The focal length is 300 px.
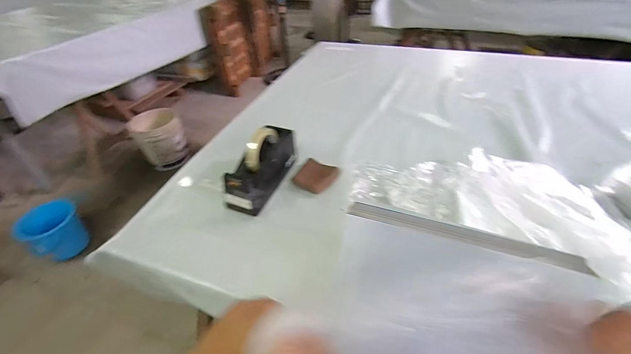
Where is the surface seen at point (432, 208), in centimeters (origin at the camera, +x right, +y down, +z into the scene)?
(22.5, 6.1, 57.7)

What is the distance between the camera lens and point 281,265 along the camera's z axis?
527 mm

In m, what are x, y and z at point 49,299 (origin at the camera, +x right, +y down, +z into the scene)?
(-1.352, 0.623, 1.525)

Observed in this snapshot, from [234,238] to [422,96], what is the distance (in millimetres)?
783

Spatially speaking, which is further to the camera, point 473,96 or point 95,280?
point 95,280

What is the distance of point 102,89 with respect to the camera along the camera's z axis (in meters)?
2.196

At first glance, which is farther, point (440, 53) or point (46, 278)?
point (46, 278)

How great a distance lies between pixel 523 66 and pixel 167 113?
7.463 ft

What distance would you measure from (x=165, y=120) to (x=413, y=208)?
2.243 meters

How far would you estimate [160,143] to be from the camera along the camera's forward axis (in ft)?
6.684

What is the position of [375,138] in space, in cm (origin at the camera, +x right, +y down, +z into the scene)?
(16.3, -10.4, 81.4)

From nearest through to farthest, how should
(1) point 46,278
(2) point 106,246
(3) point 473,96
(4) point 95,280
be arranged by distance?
1. (2) point 106,246
2. (3) point 473,96
3. (4) point 95,280
4. (1) point 46,278

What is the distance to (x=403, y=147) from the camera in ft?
2.560

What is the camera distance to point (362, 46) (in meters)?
1.392

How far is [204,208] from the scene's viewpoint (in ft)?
2.063

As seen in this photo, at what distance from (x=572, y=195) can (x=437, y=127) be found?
342mm

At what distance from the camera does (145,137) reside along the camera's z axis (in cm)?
205.6

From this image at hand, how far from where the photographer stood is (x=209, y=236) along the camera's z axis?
580mm

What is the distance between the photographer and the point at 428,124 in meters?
0.853

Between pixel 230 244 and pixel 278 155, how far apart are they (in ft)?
0.696

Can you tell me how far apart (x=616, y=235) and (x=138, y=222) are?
0.867 meters

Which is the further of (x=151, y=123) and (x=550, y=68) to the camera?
(x=151, y=123)

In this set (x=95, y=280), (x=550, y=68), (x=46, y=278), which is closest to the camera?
(x=550, y=68)
